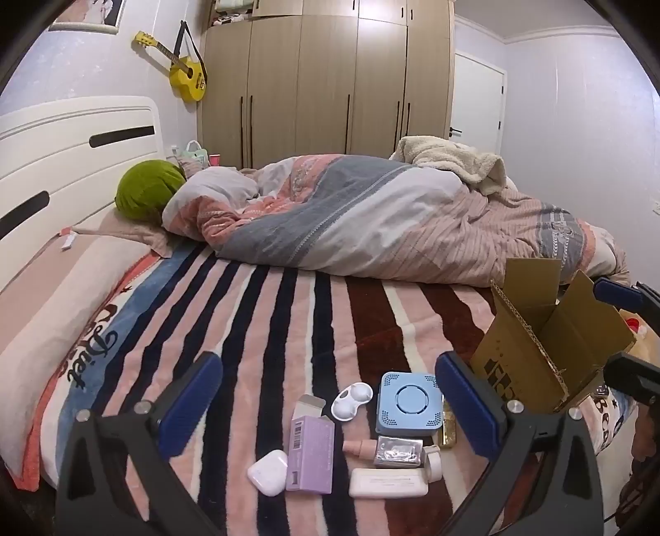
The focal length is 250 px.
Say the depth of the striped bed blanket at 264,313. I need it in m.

0.425 m

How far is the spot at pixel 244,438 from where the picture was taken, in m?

0.241 m

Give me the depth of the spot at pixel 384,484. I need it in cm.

19.1 cm

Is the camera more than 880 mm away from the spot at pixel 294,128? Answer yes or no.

yes

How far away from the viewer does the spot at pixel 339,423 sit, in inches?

10.5 in

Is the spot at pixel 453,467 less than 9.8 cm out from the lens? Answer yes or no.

no

